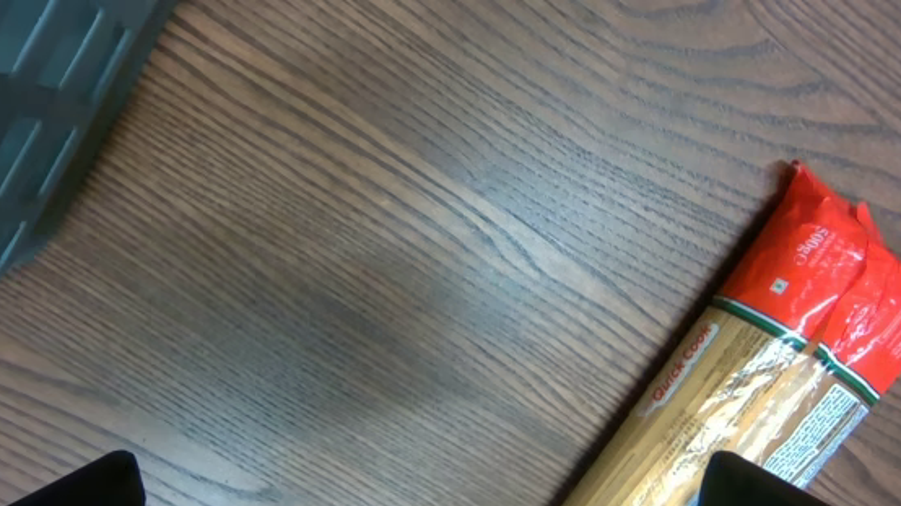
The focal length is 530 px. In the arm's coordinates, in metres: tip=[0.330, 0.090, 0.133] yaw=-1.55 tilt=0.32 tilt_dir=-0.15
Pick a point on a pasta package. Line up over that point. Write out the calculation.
Pasta package: pixel (810, 327)
Where the gripper would land: (394, 327)
Error right in the picture ≈ 0.173 m
Error up in the picture ≈ 0.004 m
Picture right, in the arm's axes = (cos(yaw), sin(yaw)) = (cos(-1.55), sin(-1.55)) = (0.021, -1.000)
Picture up, in the arm's axes = (-sin(yaw), cos(yaw)) = (1.000, 0.021)
Move = error right × picture right + error up × picture up = 0.173 × (0.021, -1.000) + 0.004 × (1.000, 0.021) = (0.008, -0.173) m
Goal = tip + move = (0.330, 0.090) + (0.008, -0.173) = (0.338, -0.083) m
Length of the move = √(0.008² + (-0.173)²) = 0.173 m
Lined up before the move (within 0.02 m)? 0.173 ≥ 0.02, so no
